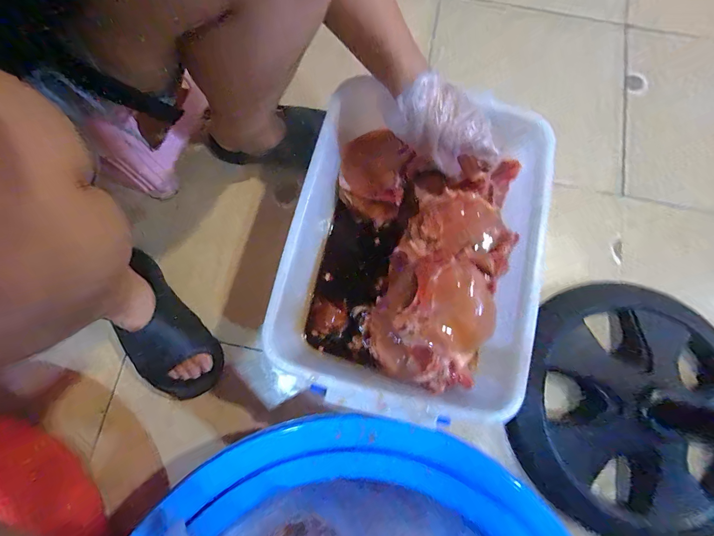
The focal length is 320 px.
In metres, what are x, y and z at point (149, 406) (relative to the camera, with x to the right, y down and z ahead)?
(-0.335, 0.223, 0.512)

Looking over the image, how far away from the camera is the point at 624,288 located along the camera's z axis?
1.744 feet

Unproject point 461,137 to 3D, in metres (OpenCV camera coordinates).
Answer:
(0.124, -0.155, 0.378)

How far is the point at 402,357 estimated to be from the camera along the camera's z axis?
40.3 centimetres

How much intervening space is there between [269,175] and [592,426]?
2.191 ft

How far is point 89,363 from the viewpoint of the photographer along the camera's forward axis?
50.0cm

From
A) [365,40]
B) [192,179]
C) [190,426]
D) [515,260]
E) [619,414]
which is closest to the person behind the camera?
[365,40]

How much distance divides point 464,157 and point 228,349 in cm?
45.6

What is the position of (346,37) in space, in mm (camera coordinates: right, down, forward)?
(-13, -278, 383)

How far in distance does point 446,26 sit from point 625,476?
115.8 cm

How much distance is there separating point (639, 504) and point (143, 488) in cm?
72.5

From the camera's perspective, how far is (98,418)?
48.4 cm

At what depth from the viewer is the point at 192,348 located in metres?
0.500

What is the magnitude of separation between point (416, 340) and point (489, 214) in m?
0.199

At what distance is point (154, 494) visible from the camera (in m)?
0.462

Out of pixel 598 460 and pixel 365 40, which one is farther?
pixel 598 460

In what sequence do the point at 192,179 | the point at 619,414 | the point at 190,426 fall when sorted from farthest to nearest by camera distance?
the point at 192,179 > the point at 190,426 > the point at 619,414

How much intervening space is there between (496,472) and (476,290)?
0.638ft

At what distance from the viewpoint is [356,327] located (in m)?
0.491

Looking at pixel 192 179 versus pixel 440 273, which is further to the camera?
pixel 192 179

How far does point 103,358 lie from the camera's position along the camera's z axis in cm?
50.7

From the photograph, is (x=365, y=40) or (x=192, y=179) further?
(x=192, y=179)

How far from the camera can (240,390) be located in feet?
1.659
